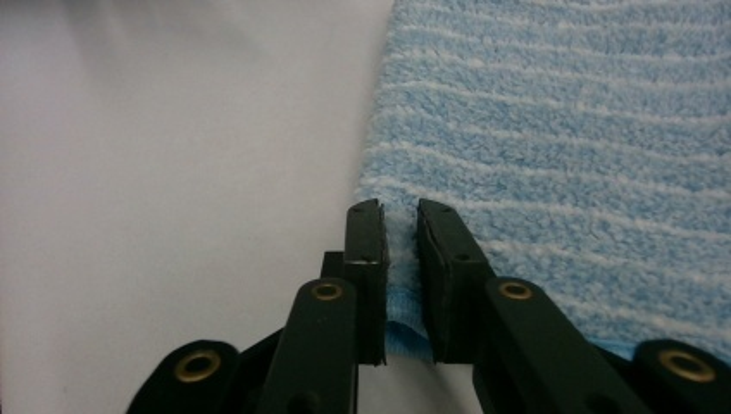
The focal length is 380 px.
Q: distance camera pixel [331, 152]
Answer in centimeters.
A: Somewhere near 14.1 centimeters.
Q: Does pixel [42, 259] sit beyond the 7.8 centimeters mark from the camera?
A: Yes
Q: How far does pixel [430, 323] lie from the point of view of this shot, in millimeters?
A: Roughly 81 millimeters.
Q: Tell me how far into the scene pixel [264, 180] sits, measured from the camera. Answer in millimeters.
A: 135 millimeters or so.
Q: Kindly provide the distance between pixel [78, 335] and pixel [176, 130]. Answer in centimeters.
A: 7.8 centimeters or so.
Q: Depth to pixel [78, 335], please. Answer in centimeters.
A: Close to 10.9 centimeters.
